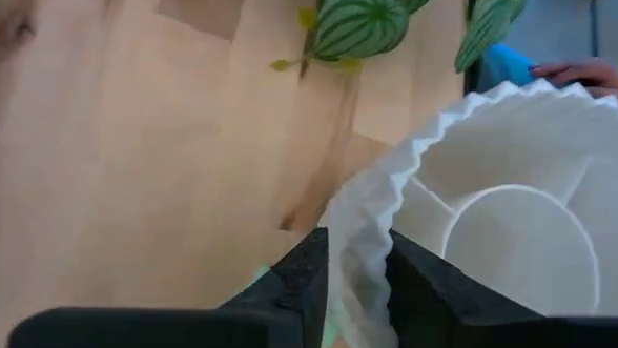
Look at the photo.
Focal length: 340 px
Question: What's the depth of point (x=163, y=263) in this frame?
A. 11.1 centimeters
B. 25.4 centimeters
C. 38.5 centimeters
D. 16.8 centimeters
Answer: D

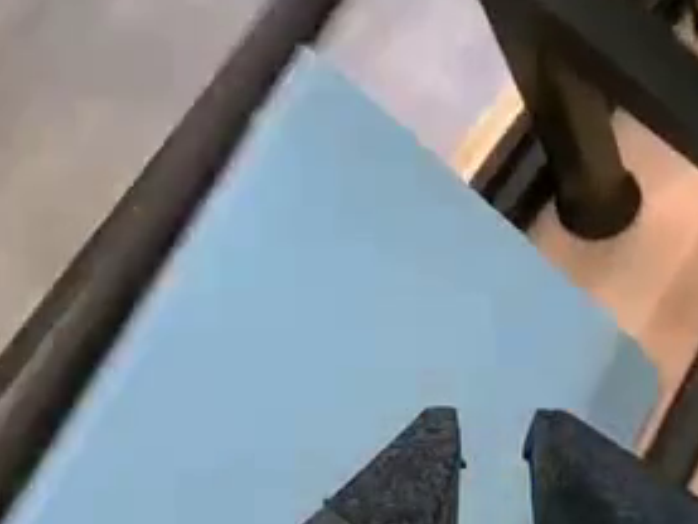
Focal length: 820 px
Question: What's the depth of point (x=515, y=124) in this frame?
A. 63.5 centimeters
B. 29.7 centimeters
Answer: B

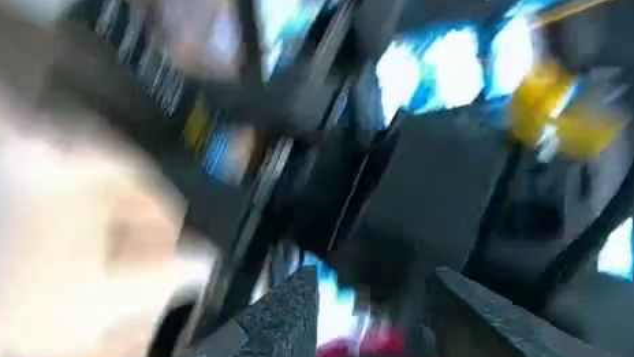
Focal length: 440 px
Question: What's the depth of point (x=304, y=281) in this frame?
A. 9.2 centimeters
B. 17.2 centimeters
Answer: A

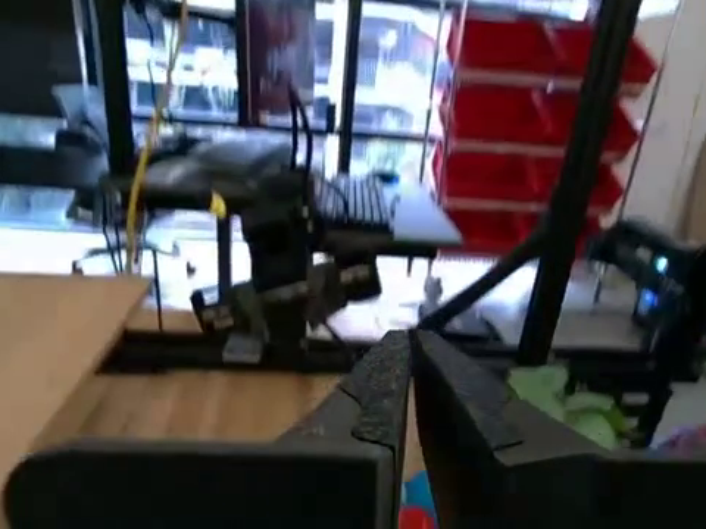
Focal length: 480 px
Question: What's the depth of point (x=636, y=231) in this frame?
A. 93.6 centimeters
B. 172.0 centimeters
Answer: A

